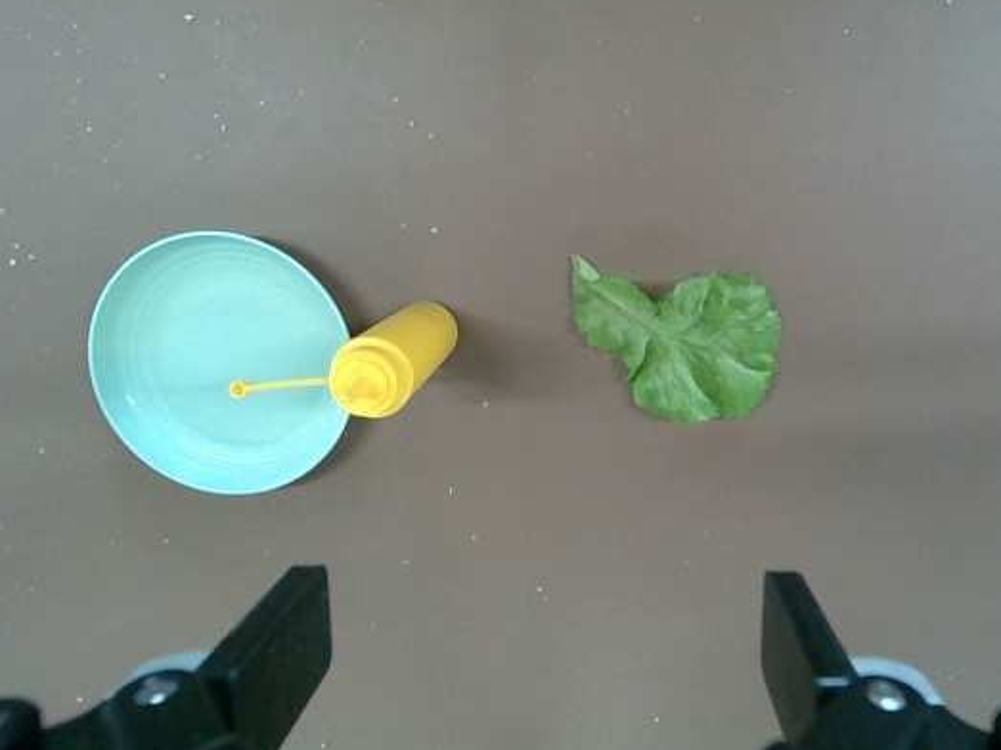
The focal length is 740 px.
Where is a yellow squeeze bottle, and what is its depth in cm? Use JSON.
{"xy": [387, 362], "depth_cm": 40.5}
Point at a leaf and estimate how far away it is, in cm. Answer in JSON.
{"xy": [697, 349], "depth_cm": 54.5}
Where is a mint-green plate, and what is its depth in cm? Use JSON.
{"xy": [207, 310], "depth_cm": 55.2}
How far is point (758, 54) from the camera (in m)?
0.52
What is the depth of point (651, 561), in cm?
58.6
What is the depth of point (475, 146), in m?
0.53
